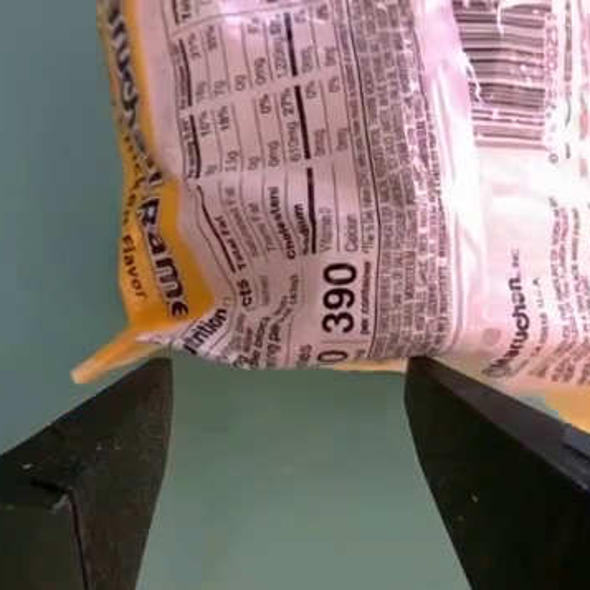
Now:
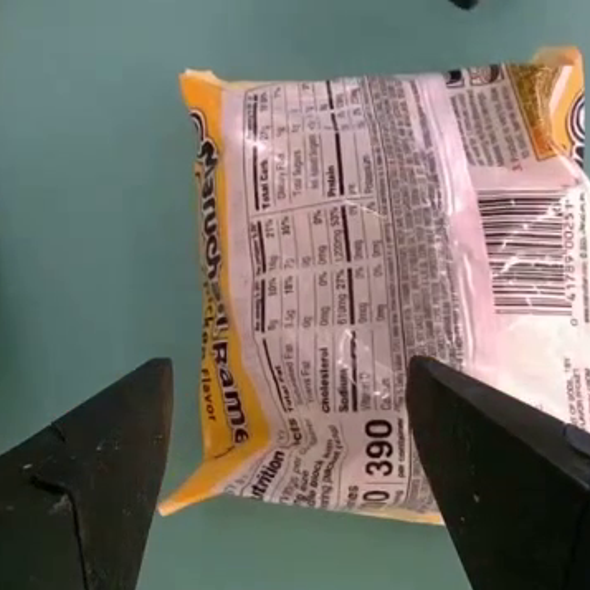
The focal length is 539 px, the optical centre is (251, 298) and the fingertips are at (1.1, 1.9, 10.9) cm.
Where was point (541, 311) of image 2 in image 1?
[518, 144]
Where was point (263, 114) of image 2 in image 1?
out of view
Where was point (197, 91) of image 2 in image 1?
out of view
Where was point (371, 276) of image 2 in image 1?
[325, 93]
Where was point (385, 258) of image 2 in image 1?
[343, 67]
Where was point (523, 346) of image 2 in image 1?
[503, 182]
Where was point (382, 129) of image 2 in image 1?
out of view
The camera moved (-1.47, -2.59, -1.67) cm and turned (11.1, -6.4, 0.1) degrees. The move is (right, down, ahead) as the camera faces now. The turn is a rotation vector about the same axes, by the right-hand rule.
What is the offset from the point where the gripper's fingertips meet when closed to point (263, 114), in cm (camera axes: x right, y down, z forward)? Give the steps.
Same point in image 1: out of view, so can't triangulate
Depth by eye ≈ 14.9 cm
Right of the camera = (x − centre x) × depth ÷ focal length = (263 − 251) × 14.9 ÷ 539 = 0.3 cm
Down from the camera = (y − centre y) × depth ÷ focal length = (114 − 298) × 14.9 ÷ 539 = -5.1 cm
From the fingertips = (right, down, depth) − fingertips = (0.3, -5.1, 14.9) − (1.1, 1.9, 10.9) = (-0.8, -7.0, 4.0) cm
Would closing now pinch that exact spot? no
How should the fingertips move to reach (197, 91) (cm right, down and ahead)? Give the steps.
Same point in image 1: out of view, so can't triangulate
Depth by eye ≈ 16.1 cm
Right of the camera = (x − centre x) × depth ÷ focal length = (197 − 251) × 16.1 ÷ 539 = -1.6 cm
Down from the camera = (y − centre y) × depth ÷ focal length = (91 − 298) × 16.1 ÷ 539 = -6.2 cm
From the fingertips = (right, down, depth) − fingertips = (-1.6, -6.2, 16.1) − (1.1, 1.9, 10.9) = (-2.7, -8.1, 5.2) cm
Would closing now pinch that exact spot? no
